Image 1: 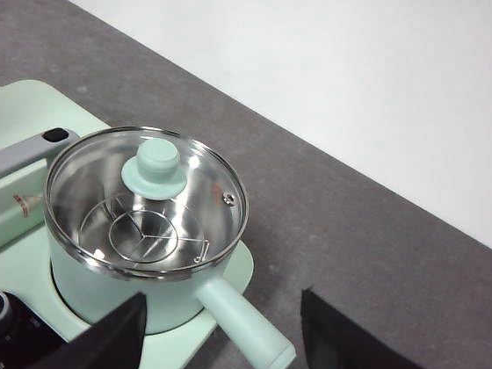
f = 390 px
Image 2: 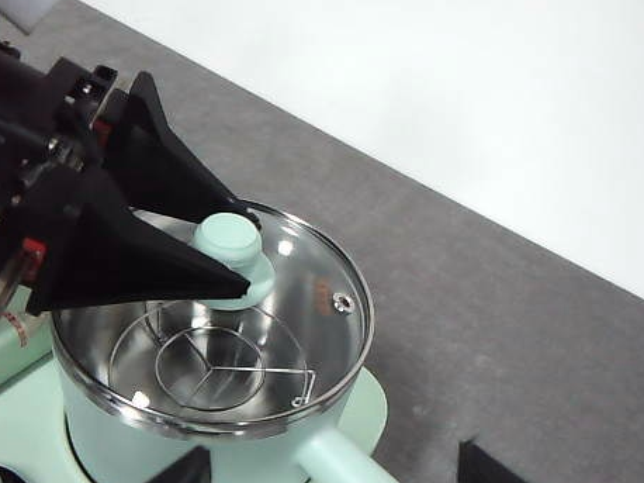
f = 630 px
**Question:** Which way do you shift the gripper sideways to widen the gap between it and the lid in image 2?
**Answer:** right

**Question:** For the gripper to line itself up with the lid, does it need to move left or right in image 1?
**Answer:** left

